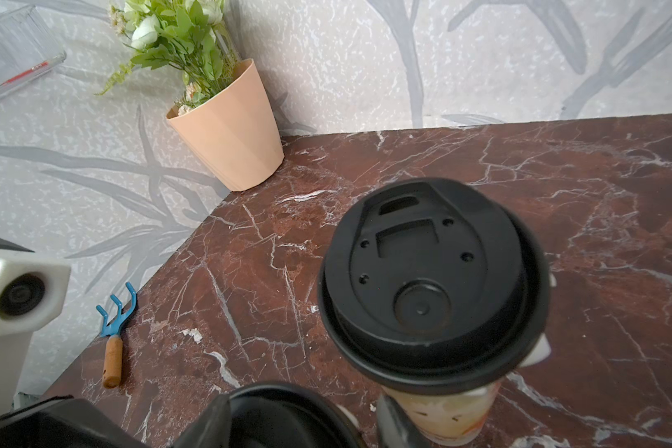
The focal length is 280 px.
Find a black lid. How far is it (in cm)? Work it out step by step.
Location: (435, 273)
Edge pixels: (374, 379), (491, 201)
Size in the image = √((491 - 374)² + (379 - 201)²) = 213 px
Actual size ≈ 7.7 cm
Depth = focal length × actual size / size in the image = 280 × 7.7 / 213 = 10.1 cm
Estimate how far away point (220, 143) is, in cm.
52.2
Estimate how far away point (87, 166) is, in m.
0.513
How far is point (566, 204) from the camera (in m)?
0.292
